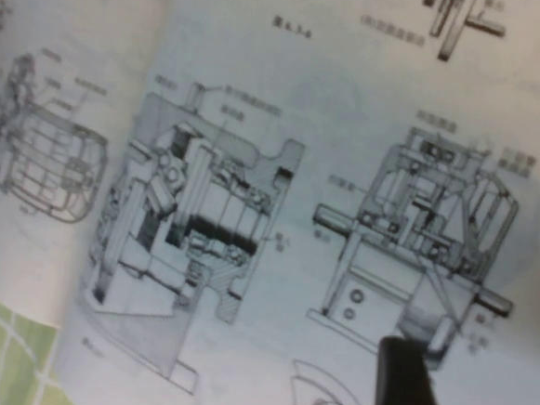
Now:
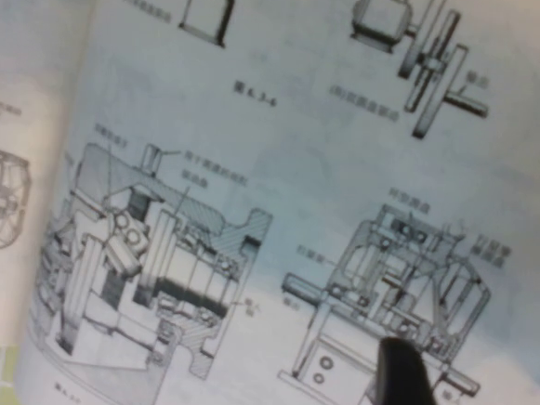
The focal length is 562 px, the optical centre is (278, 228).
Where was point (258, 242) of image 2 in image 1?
[291, 174]
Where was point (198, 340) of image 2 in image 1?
[226, 280]
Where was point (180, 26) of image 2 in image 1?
out of view
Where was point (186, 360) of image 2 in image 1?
[213, 304]
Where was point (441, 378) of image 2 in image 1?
[474, 300]
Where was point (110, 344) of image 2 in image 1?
[139, 289]
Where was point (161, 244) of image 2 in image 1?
[197, 180]
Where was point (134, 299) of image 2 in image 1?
[166, 239]
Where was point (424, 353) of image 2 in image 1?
[455, 275]
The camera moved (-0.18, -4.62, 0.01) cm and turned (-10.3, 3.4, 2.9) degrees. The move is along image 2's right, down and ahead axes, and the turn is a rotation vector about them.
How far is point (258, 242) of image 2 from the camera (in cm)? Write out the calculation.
In image 1: (291, 174)
Lens distortion: small
Without the rotation = (291, 174) rotated by (10.3, -3.4, -2.9) degrees = (252, 69)
Disparity in y = 69 - 242 = -173 px
Pixels from centre = 69 - 228 = -159 px
Depth = (focal length * move down - pixels from centre * move ahead) / disparity = (562 * (-4.62) - (-159) * 0.01) / (-173) = (-2596.44 - (-1.59)) / (-173) = -2594.85 / (-173) = 15.0 cm
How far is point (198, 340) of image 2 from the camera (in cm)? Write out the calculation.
In image 1: (226, 280)
Lens distortion: small
Without the rotation = (226, 280) rotated by (10.3, -3.4, -2.9) degrees = (192, 182)
Disparity in y = 182 - 340 = -158 px
Pixels from centre = 182 - 228 = -46 px
Depth = (focal length * move down - pixels from centre * move ahead) / disparity = (562 * (-4.62) - (-46) * 0.01) / (-158) = (-2596.44 - (-0.46)) / (-158) = -2595.98 / (-158) = 16.4 cm
